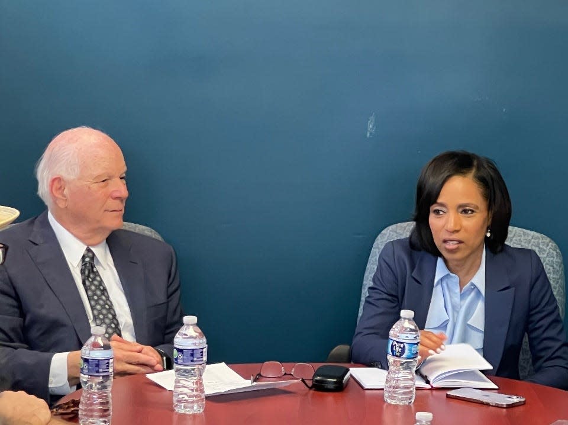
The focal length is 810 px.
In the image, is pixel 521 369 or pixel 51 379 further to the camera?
pixel 521 369

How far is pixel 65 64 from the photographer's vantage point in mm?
3529

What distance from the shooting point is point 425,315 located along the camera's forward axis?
320 centimetres

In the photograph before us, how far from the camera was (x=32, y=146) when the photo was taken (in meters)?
3.56

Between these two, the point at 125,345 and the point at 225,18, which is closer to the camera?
the point at 125,345

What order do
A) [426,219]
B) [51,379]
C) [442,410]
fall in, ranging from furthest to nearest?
1. [426,219]
2. [51,379]
3. [442,410]

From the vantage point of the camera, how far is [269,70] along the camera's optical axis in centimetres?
363

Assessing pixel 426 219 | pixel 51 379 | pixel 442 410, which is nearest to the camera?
pixel 442 410

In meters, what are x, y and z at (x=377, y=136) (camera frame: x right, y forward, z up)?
(0.43, 3.70, 0.35)

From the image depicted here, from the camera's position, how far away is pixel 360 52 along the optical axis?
12.0 ft

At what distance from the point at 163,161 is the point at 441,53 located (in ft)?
4.43

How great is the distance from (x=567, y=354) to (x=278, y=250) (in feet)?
4.37

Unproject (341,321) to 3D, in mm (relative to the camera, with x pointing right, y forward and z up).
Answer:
(269, 3816, -511)

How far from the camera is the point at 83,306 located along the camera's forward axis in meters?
3.03

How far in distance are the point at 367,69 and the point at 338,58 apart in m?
0.14

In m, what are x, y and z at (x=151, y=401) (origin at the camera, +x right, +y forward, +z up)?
(-0.38, 2.31, -0.54)

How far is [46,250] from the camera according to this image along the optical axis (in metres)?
3.08

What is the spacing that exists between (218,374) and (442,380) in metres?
0.70

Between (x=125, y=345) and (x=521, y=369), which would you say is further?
(x=521, y=369)

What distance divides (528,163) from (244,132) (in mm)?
1318

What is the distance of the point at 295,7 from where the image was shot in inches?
142

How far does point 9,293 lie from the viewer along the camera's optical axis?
2992mm

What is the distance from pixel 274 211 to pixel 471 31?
1.21 m
